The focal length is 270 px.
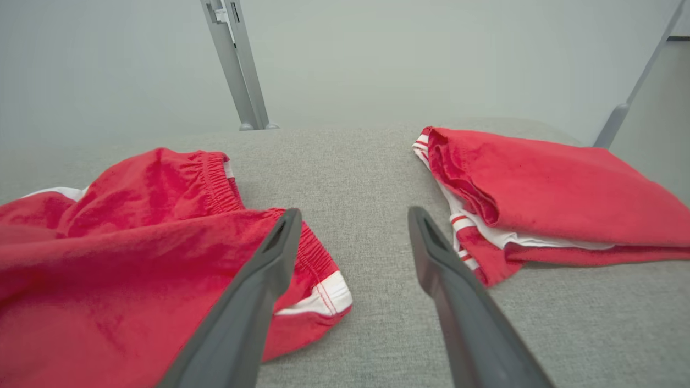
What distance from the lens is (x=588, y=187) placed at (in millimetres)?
214

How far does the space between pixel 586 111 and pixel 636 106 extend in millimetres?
133

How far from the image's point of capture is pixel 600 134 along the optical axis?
0.744 meters

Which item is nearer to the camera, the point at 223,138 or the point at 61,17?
the point at 223,138

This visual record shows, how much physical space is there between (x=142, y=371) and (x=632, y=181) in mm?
379

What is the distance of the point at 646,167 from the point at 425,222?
1.154 m

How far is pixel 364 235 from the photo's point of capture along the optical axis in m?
0.220

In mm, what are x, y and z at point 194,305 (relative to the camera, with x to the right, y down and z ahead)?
(-94, 70, 168)

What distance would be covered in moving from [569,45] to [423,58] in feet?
1.094

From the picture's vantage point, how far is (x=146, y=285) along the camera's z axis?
16.9 centimetres

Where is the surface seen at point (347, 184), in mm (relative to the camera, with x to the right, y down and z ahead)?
(3, -9, 271)

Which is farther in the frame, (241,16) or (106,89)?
(106,89)

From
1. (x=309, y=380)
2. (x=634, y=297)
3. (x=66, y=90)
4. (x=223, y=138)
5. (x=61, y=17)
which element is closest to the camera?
(x=309, y=380)

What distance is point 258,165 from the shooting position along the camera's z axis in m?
0.306

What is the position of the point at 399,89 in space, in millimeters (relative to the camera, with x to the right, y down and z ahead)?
(133, -251, 652)

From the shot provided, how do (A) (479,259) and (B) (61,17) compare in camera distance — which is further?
(B) (61,17)

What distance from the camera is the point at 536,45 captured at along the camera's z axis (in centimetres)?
59.5

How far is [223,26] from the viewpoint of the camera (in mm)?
565

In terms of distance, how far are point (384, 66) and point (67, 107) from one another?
0.797 metres

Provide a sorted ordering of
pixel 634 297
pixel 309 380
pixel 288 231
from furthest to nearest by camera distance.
pixel 634 297, pixel 309 380, pixel 288 231

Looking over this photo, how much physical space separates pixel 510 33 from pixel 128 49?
0.842m

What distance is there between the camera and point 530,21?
22.22 inches

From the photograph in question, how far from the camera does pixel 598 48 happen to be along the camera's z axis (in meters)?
0.599
